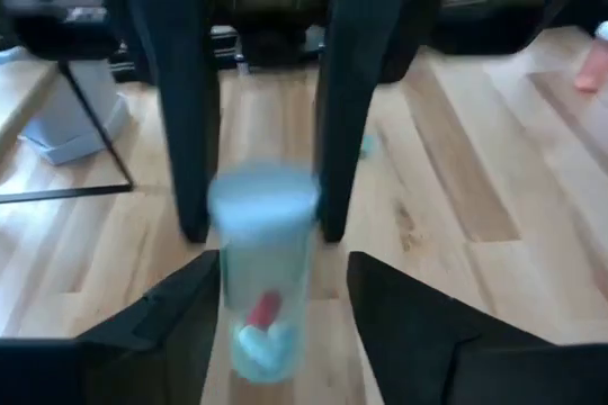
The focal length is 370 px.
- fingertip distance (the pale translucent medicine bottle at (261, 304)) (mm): 15
